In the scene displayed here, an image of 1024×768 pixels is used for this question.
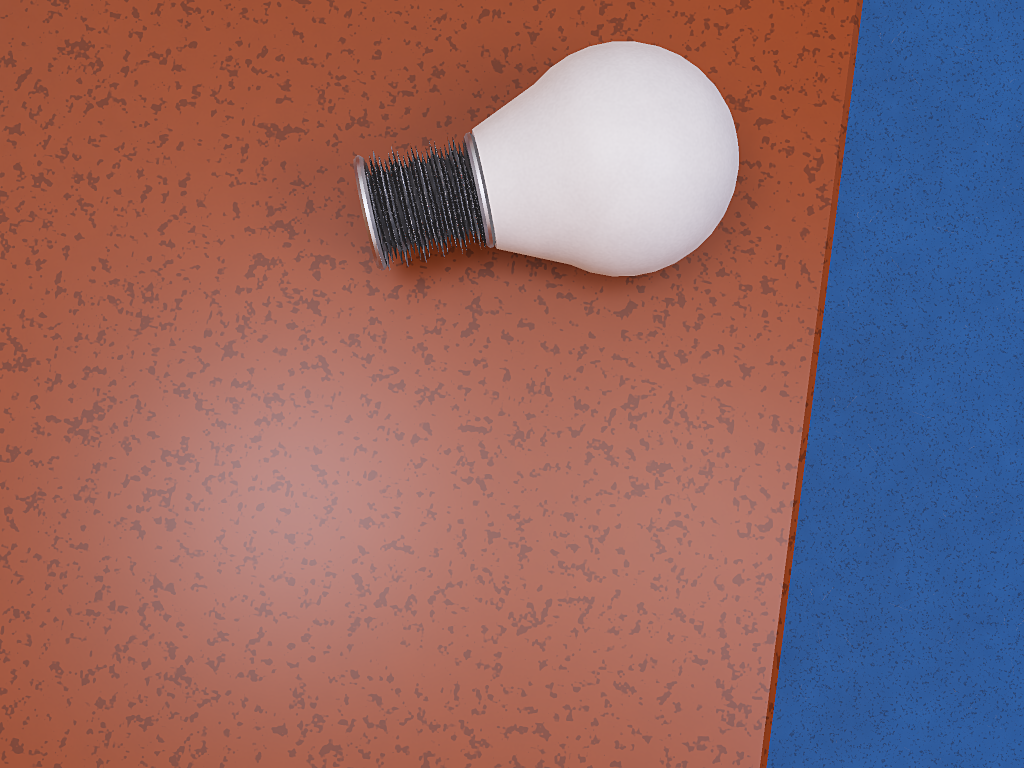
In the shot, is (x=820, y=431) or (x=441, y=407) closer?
(x=441, y=407)

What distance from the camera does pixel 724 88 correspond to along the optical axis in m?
0.29

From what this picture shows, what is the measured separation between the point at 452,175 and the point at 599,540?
8.9cm

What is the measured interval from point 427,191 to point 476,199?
1.1 cm

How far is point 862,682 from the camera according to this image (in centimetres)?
110.1

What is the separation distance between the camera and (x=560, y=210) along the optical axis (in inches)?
9.88

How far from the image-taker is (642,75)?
247mm

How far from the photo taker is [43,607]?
28.1 centimetres

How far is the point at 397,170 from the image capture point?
0.850 ft

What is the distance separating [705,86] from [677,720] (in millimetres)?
139

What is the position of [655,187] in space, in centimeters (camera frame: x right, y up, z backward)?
(2.8, 3.9, -24.5)

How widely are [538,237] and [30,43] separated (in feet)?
0.45

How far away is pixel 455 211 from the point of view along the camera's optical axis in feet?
0.85

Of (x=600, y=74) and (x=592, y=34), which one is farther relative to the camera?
(x=592, y=34)

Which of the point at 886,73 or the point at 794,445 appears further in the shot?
the point at 886,73

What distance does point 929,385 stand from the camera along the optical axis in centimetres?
113.1

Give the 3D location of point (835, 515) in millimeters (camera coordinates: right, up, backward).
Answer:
(292, -119, -1117)
